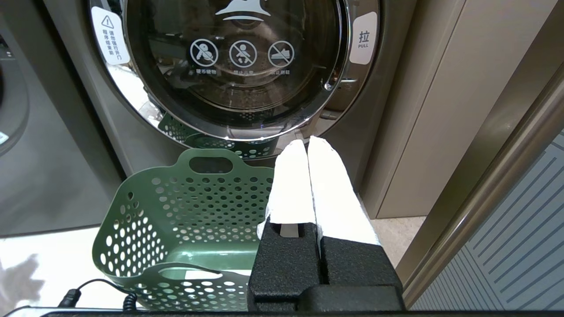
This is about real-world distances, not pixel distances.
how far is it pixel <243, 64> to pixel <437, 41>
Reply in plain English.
Pixel <437, 41> lies at a distance from pixel <243, 64> of about 0.39 m.
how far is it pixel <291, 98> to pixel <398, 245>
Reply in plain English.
Pixel <398, 245> lies at a distance from pixel <291, 98> of about 0.59 m.
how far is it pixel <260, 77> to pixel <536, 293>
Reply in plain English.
Pixel <536, 293> lies at a distance from pixel <260, 77> of about 0.53 m.
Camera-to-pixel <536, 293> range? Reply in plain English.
The camera is separated from pixel <536, 293> by 0.30 m.
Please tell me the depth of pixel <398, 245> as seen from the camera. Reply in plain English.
Looking through the camera, pixel <398, 245> is about 0.90 m away.
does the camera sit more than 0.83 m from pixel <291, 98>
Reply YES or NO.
NO.
